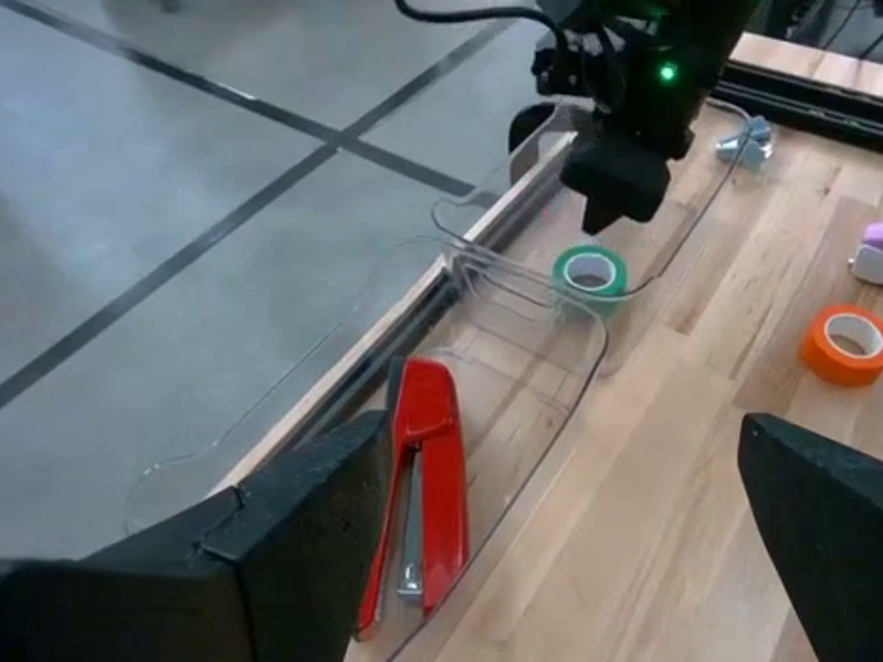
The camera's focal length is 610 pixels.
To push the green tape roll away from the white inner core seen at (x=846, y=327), should I put my hand on the left or right side of the green tape roll, as seen from the camera?
(1) right (2) left
(1) right

To make space for a caption beside the white inner core, away from the green tape roll, should the image be padded on the left or right edge?
(1) left (2) right
(2) right

